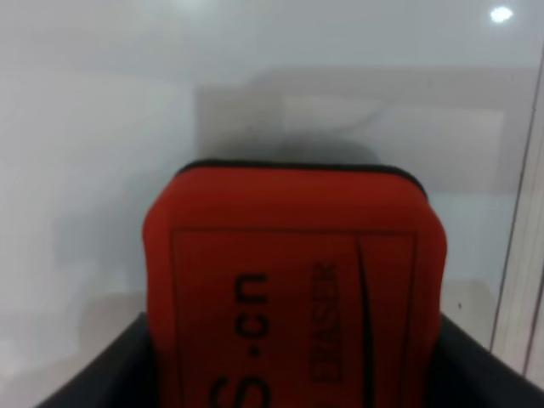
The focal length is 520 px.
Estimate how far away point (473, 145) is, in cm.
14.6
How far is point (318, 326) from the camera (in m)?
0.10
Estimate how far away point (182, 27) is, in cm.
13.0
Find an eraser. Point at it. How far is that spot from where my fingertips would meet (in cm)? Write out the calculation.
Where the fingertips would meet: pixel (284, 334), depth ≈ 12.0 cm
Eraser: pixel (294, 280), depth ≈ 10.2 cm
Forward = object depth - fingertip depth = 10.2 - 12.0 = -1.8 cm
Right of the fingertips ≈ 0.2 cm
Down from the fingertips ≈ -1.5 cm
Distance = √(forward² + right² + down²) = √((-1.8)² + 0.2² + (-1.5)²) = 2.4 cm
